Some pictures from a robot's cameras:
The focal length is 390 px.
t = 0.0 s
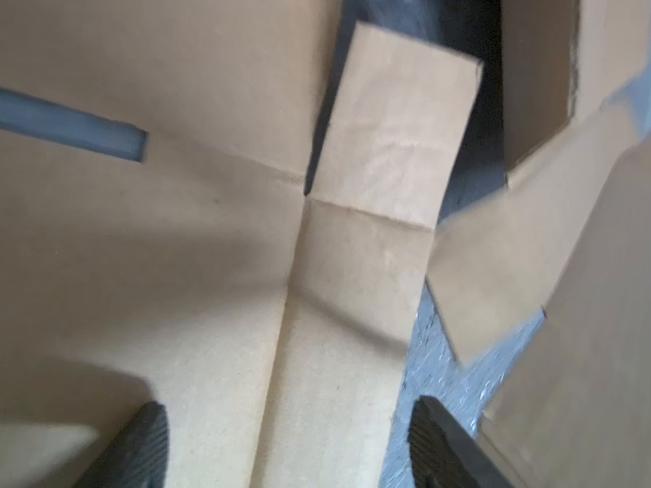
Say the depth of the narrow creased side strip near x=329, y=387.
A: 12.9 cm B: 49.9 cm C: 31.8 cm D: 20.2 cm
A
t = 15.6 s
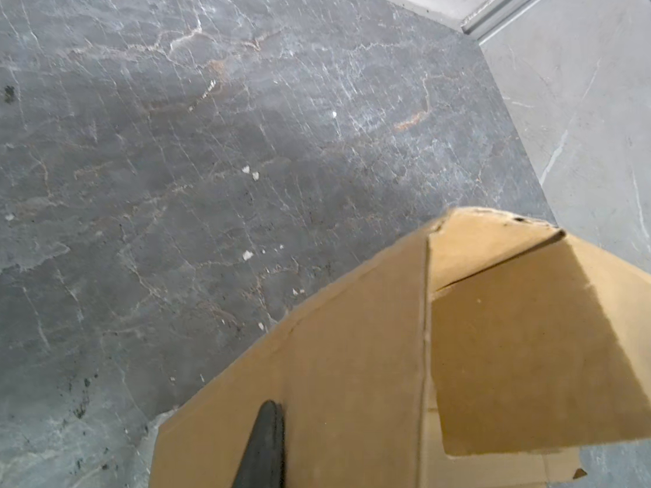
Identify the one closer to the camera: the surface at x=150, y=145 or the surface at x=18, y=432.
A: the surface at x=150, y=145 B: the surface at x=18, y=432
B
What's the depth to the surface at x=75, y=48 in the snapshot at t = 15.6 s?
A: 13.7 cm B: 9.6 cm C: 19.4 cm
C
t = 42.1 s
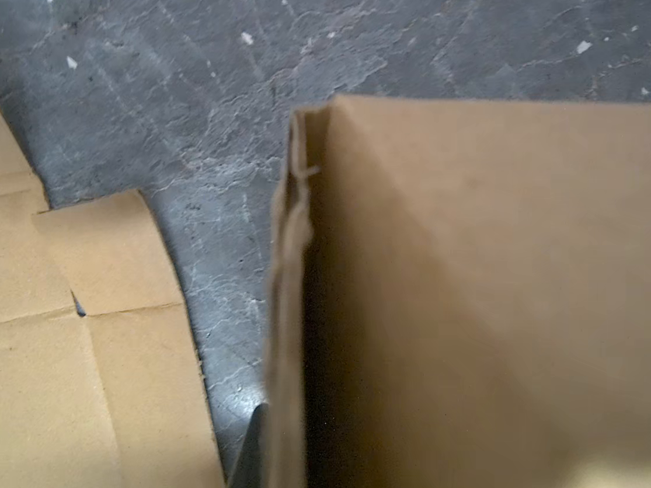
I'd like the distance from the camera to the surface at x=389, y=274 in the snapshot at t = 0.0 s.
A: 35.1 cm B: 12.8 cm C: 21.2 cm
B
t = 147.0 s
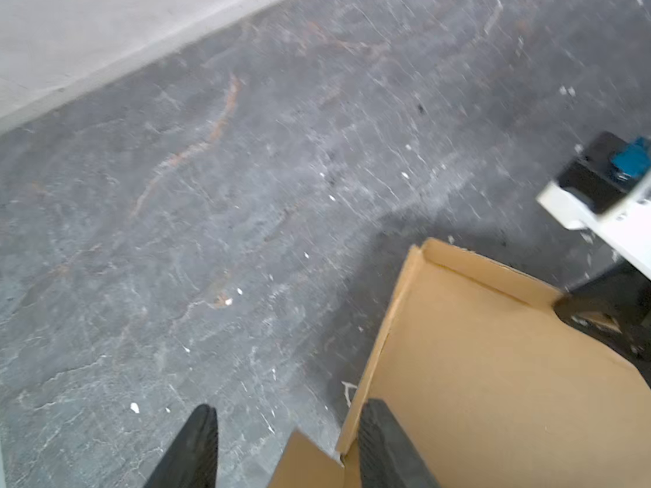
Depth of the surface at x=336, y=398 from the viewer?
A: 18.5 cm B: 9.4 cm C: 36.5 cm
C
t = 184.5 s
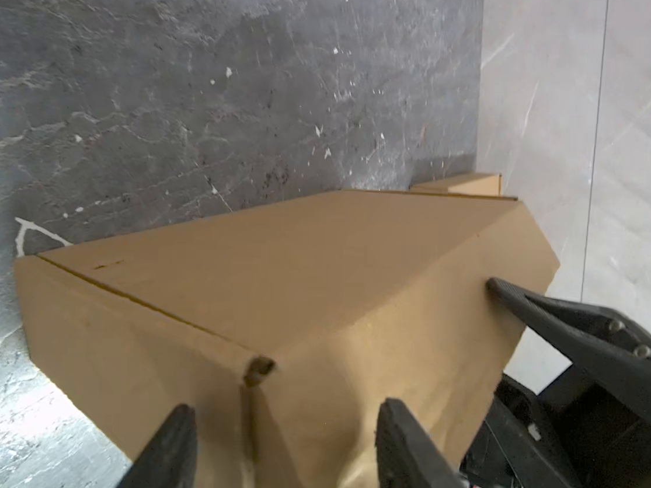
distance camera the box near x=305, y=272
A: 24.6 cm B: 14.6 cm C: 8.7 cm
B
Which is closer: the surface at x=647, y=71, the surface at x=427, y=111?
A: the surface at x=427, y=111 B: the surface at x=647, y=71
A
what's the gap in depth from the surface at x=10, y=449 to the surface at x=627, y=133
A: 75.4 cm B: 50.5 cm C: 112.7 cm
B
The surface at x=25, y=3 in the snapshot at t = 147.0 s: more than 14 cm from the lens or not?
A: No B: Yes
B
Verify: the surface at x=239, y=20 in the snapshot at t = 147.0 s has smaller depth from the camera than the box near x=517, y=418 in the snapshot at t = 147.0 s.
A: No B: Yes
A
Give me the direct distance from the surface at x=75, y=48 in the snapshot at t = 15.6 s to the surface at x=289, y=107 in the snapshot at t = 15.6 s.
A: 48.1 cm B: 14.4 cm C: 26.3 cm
B
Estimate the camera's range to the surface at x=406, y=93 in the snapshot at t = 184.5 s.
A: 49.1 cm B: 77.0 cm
A
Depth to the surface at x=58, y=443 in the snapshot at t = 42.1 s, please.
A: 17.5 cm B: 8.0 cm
A
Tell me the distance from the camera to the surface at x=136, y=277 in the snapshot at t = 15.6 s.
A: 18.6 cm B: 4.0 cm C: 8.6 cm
A
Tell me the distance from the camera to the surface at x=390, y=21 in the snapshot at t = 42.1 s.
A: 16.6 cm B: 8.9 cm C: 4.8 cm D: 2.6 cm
A
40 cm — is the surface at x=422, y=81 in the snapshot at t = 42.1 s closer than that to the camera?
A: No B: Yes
B
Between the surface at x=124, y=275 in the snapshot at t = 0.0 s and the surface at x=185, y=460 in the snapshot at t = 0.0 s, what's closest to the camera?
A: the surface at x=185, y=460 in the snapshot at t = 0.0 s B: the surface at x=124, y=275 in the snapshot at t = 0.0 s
B
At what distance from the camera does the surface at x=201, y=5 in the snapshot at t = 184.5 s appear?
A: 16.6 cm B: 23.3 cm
B
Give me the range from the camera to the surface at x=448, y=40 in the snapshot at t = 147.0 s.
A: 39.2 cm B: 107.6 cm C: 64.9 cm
A
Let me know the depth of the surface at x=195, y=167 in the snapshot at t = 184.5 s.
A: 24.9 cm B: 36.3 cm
A
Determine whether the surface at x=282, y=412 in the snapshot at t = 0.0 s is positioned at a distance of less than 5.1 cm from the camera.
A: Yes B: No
B
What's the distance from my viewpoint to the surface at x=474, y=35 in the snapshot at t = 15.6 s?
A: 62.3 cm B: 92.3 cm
A
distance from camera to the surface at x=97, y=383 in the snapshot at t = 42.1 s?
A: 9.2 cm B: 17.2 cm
B
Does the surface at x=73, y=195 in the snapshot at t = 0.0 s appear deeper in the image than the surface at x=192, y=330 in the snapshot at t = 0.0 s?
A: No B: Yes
A
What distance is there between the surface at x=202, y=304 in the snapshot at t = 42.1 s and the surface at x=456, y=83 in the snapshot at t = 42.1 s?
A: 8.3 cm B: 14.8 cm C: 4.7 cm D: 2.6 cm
B
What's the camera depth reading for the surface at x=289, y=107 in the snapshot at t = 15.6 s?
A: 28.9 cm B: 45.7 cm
A
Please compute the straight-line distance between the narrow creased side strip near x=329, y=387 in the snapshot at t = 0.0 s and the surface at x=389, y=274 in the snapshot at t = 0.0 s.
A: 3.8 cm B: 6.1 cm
A
